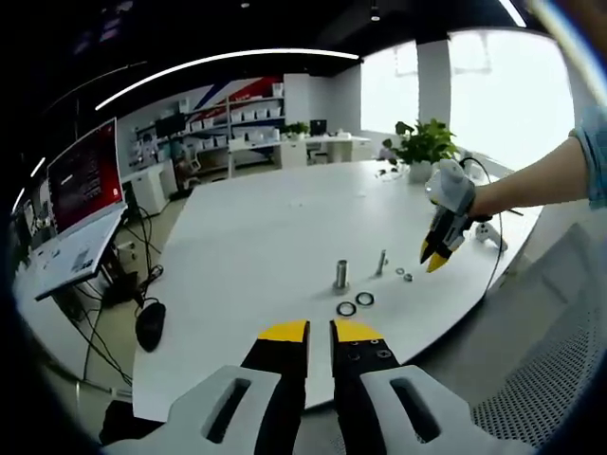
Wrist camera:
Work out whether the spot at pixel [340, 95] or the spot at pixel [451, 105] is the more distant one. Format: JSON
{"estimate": "spot at pixel [340, 95]"}
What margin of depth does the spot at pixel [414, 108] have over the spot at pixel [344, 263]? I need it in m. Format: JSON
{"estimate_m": 2.16}
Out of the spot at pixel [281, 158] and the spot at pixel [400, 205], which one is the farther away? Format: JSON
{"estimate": "spot at pixel [281, 158]"}
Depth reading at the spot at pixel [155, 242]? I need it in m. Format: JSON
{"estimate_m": 1.95}
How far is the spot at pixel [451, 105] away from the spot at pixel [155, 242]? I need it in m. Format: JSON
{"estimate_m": 4.27}
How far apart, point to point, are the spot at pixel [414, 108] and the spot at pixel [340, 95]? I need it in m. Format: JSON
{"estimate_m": 2.71}
